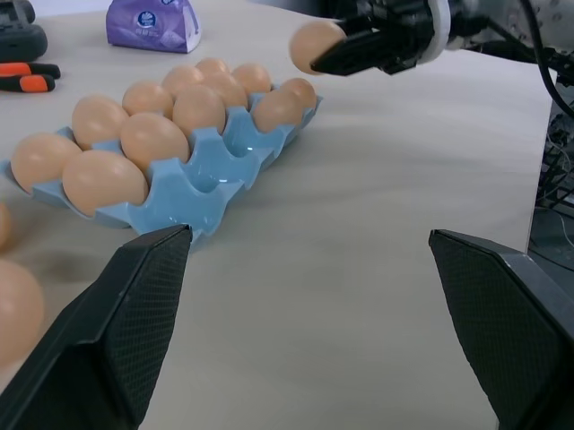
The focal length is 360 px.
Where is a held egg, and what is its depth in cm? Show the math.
Pixel: (314, 46)
Edges: (297, 67), (329, 21)
Apparent size = sqrt((329 - 297)**2 + (67 - 21)**2) = 56 px
True size ~ 4.1 cm
Distance = focal length * true size / apparent size = 360 * 4.1 / 56 = 26.4 cm
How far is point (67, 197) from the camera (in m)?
0.196
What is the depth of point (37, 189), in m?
0.199
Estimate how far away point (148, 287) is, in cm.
7.0
